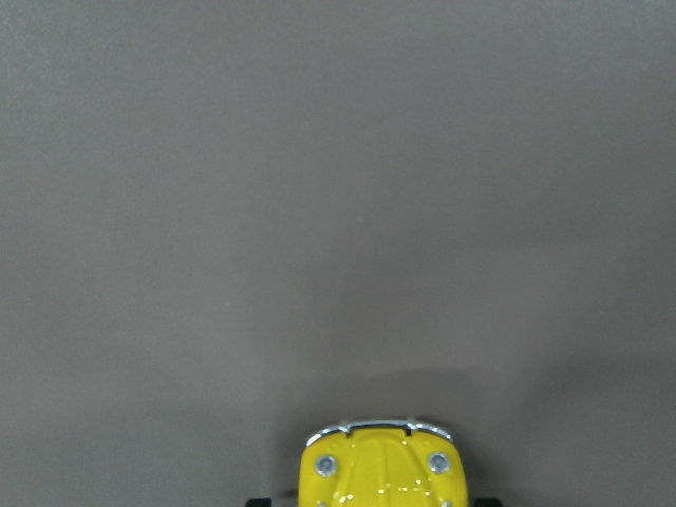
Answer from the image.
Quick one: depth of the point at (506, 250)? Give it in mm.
149 mm

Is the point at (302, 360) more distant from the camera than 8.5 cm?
yes

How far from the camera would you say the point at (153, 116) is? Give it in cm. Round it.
14 cm

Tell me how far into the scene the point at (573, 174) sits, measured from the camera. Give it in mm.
147 mm

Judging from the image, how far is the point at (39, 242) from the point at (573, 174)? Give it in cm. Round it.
16 cm

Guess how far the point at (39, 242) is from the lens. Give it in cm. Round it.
14 cm

